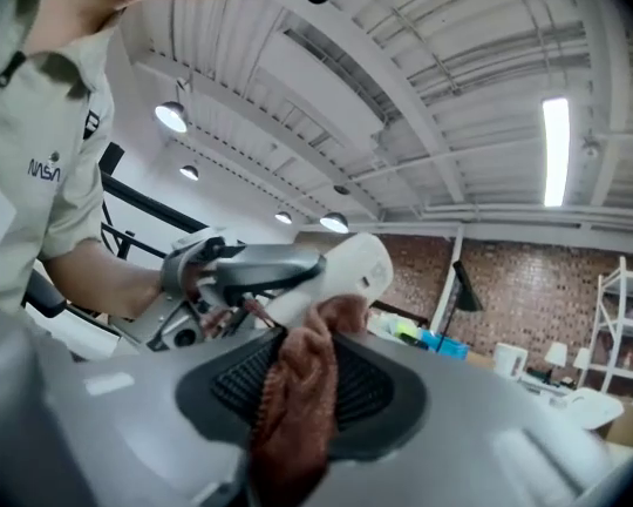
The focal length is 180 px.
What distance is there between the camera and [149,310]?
106 mm

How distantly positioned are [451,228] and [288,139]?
3.063 meters

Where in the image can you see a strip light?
(555, 150)

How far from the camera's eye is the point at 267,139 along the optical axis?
9.560 feet

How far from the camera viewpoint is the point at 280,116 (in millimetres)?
2273

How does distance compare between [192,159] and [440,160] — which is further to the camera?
[192,159]

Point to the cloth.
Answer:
(299,411)

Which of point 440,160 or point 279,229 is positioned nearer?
point 440,160

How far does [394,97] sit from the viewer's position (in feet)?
4.089

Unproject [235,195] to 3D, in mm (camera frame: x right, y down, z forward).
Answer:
(-2381, -1701, 4710)

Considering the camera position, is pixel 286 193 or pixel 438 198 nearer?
pixel 438 198

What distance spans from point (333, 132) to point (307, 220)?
3.924 m

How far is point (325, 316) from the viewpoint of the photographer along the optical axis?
10.8cm

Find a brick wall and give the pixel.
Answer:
(524, 276)

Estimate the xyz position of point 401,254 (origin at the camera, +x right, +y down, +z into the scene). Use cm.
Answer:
(164.2, 2.0, 327.0)

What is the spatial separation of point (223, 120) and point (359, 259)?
13.176ft

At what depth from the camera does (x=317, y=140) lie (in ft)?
8.444

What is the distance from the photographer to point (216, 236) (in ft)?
0.543

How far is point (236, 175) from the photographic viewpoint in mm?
4605

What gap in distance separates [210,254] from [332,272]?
123 mm
